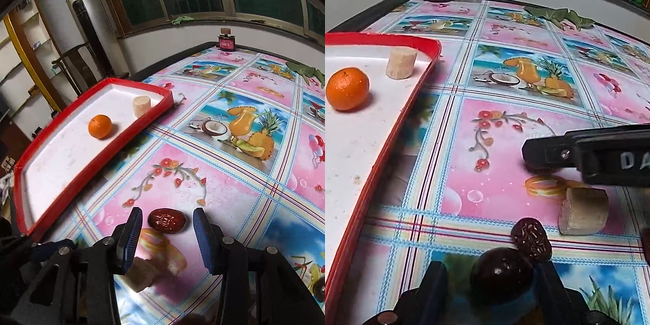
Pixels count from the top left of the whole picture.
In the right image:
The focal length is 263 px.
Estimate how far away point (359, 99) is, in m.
0.18
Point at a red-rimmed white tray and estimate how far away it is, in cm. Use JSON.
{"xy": [341, 257], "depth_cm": 9.6}
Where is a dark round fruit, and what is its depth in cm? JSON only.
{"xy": [501, 276], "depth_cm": 11.1}
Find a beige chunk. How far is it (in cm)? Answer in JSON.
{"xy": [401, 64], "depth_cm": 21.2}
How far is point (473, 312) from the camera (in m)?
0.12
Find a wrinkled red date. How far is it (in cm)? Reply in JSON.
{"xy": [531, 238], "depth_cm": 13.3}
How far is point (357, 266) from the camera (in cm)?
12.1
